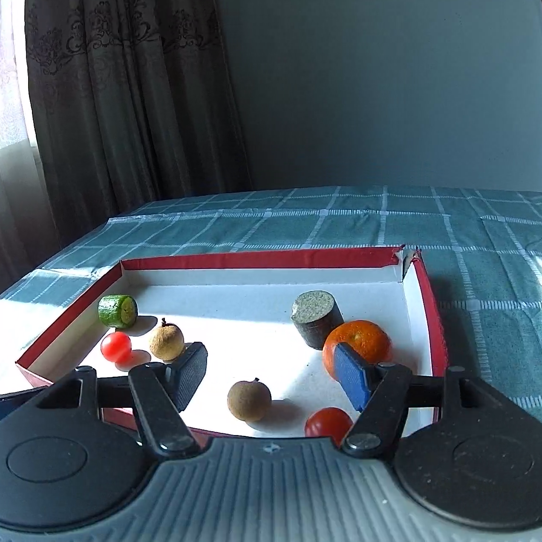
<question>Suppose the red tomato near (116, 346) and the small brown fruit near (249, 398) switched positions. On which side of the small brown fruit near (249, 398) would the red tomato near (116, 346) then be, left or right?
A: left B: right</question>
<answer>B</answer>
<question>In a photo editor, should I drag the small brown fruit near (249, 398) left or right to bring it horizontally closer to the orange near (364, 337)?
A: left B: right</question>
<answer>B</answer>
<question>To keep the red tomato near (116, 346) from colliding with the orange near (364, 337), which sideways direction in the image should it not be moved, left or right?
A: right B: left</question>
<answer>A</answer>
